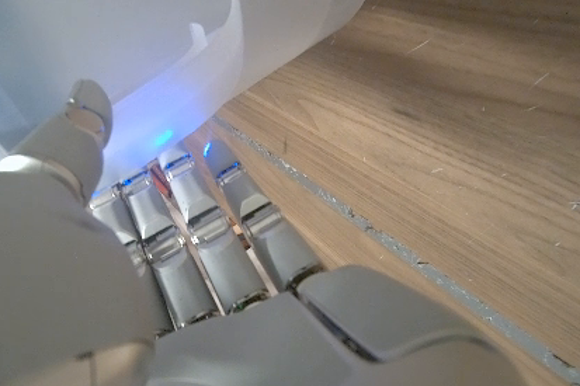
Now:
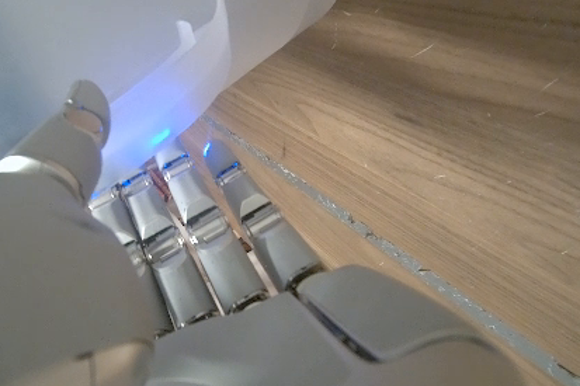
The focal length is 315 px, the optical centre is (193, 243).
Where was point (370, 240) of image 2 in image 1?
[369, 234]
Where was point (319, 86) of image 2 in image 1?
[319, 81]
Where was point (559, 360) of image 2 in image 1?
[554, 350]
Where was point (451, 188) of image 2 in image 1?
[448, 182]
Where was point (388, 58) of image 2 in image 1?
[386, 53]
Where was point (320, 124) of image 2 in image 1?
[321, 119]
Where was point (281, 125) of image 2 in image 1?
[282, 120]
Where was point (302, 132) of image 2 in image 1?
[303, 127]
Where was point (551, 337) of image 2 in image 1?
[546, 328]
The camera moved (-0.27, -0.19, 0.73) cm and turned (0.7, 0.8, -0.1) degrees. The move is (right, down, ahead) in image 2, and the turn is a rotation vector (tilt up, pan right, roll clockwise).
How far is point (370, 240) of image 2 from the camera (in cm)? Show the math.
Same point in image 1: (369, 234)
Lens distortion: small
Without the rotation = (369, 234) rotated by (-0.7, -0.8, 0.1) degrees = (363, 238)
Parallax in x = 363 - 370 = -7 px, too small to triangulate
Depth: about 35.4 cm
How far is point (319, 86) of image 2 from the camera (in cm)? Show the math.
Same point in image 1: (319, 81)
Lens distortion: small, but non-square pixels can throw off triangulation
Depth: about 30.1 cm
